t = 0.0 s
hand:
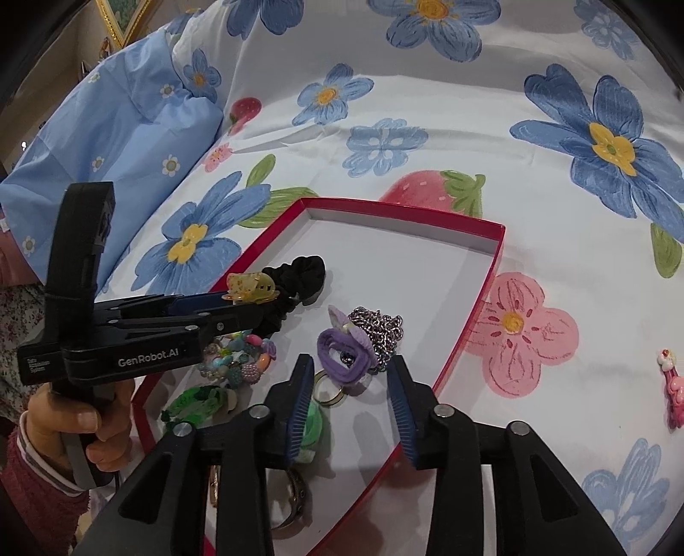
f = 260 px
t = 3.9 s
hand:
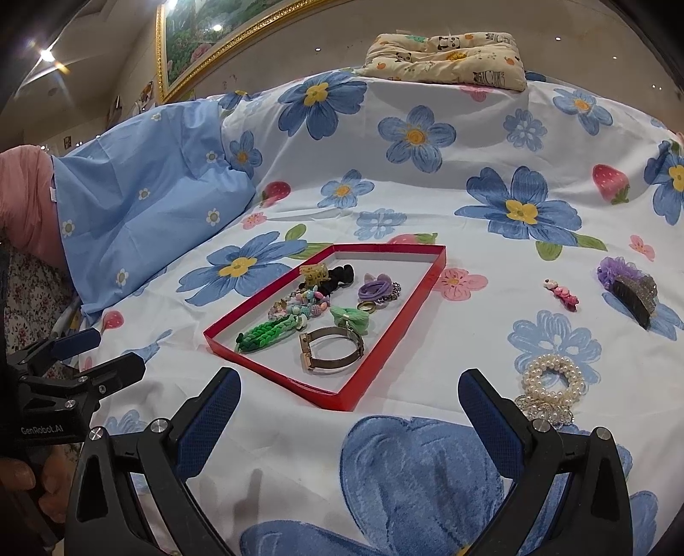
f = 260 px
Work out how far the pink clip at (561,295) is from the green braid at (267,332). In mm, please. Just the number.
354

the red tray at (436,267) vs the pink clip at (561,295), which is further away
red tray

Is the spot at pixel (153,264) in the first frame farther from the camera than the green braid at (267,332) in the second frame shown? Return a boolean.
True

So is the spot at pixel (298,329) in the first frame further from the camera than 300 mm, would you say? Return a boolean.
False

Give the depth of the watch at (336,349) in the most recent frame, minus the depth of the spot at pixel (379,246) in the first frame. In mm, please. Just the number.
44

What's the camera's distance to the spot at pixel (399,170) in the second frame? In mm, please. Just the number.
574

